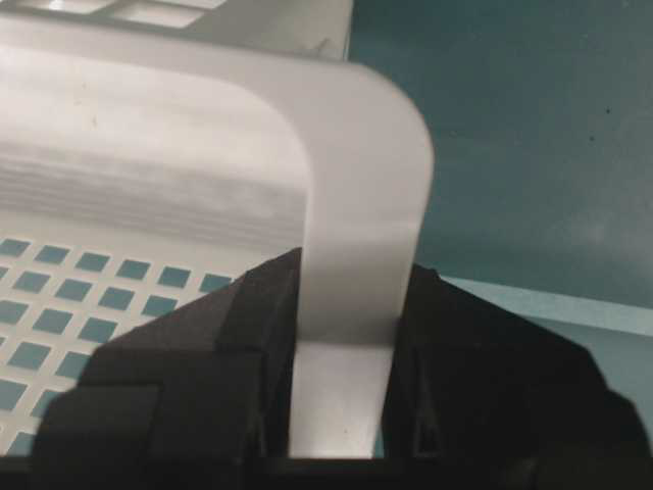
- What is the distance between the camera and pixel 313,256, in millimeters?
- 116 millimeters.
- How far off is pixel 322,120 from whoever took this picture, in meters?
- 0.103 meters.
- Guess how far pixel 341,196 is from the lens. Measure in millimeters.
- 109 millimeters.
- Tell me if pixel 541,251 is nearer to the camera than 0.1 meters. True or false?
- False.
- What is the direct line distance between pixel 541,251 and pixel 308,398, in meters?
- 0.139 meters.
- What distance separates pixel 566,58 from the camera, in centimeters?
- 20.2 centimeters.
